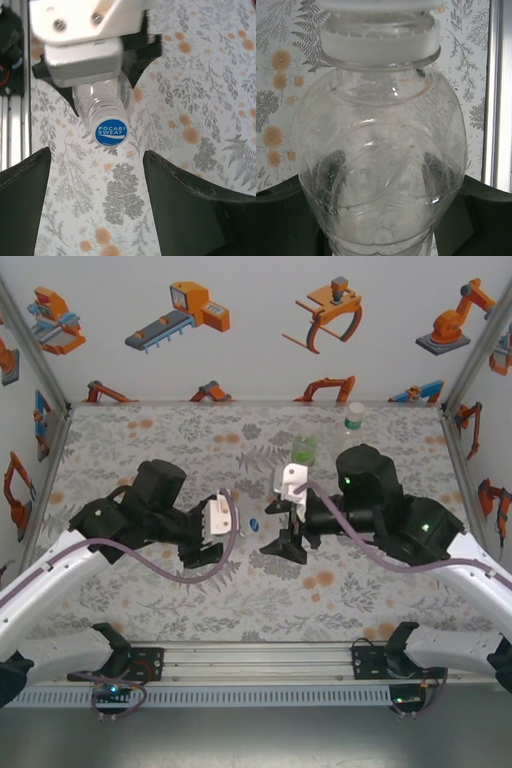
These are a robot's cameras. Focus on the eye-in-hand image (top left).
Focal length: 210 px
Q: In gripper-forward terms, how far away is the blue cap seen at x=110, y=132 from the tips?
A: Approximately 0.017 m.
